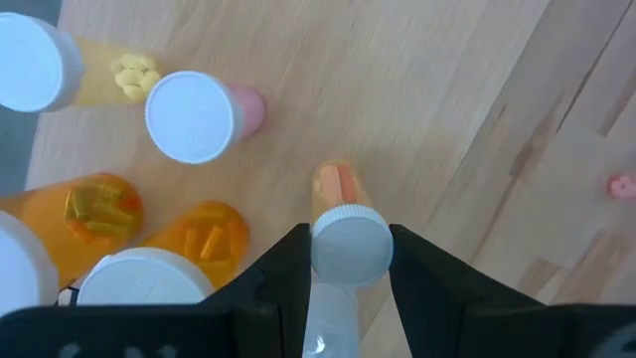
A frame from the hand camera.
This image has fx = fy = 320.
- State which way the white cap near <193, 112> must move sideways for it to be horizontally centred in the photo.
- right
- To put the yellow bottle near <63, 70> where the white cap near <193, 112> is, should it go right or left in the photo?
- right
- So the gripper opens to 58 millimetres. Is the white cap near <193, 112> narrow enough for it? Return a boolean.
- true
